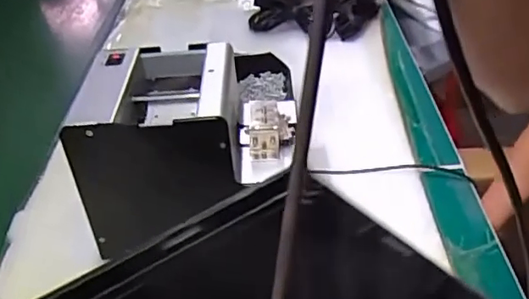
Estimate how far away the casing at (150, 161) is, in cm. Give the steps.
Edge pixels: (139, 51), (139, 245)
Actual span ≈ 17.1 cm
Span in the image = 245 − 51 = 194 px
Focal length ≈ 560 px
Distance from the camera = focal length × actual span ÷ span in the image = 560 × 17.1 ÷ 194 = 49.4 cm
